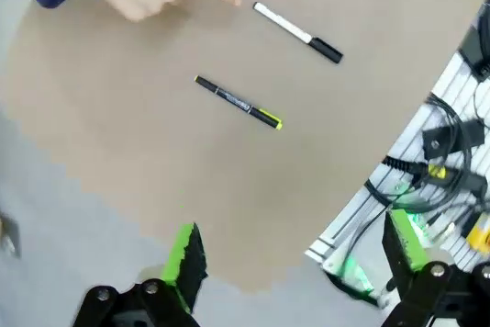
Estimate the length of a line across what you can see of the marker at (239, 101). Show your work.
Physical size ≈ 13.5 cm
Endpoints: (195, 77), (282, 126)
Size in pixels = √((282 − 195)² + (126 − 77)²) = 100 px
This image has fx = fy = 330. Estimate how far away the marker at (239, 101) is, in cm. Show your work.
Distance from the camera = focal length × physical size ÷ size in pixels = 330 × 13.5 ÷ 100 = 44.5 cm
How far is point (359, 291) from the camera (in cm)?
63.1
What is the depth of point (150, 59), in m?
0.437
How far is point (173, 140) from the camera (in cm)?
45.7
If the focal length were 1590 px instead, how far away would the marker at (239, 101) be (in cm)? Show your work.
Distance from the camera = focal length × physical size ÷ size in pixels = 1590 × 13.5 ÷ 100 = 214.7 cm
